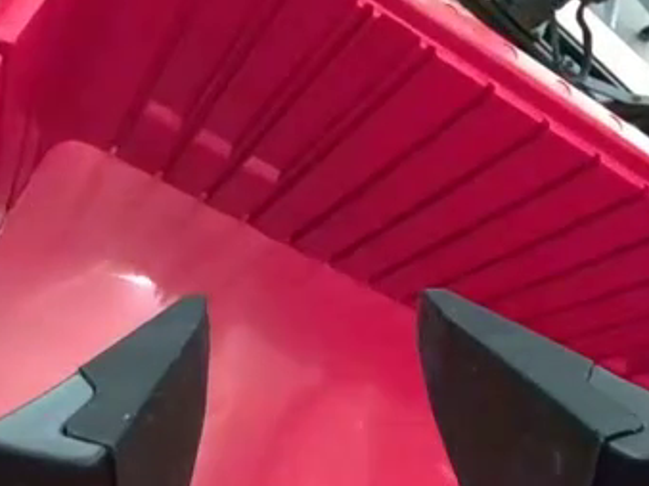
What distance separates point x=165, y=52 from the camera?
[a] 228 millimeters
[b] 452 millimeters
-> a
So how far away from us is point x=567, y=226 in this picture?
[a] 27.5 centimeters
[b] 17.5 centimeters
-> a
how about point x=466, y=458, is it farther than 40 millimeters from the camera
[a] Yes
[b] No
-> a
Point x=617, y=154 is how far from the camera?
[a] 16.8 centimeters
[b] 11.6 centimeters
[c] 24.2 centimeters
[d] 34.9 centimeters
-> c
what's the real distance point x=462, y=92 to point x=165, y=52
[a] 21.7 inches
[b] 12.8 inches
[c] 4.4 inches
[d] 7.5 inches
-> c
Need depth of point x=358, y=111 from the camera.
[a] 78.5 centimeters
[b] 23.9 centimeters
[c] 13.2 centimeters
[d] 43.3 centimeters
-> b
